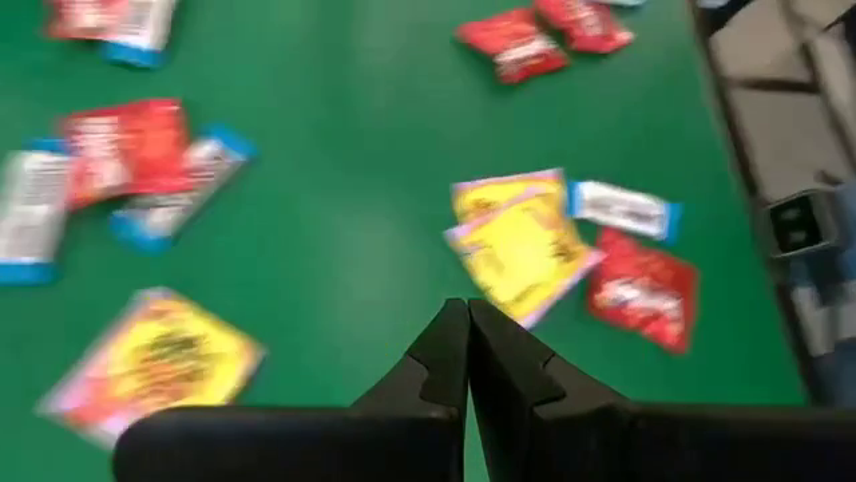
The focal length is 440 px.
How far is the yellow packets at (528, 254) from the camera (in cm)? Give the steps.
Physical size ≈ 7.5 cm
Edge pixels: (495, 210), (559, 296)
Apparent size = √((559 − 495)² + (296 − 210)²) = 107 px
Depth = focal length × physical size ÷ apparent size = 440 × 7.5 ÷ 107 = 30.8 cm
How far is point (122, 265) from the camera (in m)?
0.264
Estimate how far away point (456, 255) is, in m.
0.308
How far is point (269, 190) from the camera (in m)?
0.298
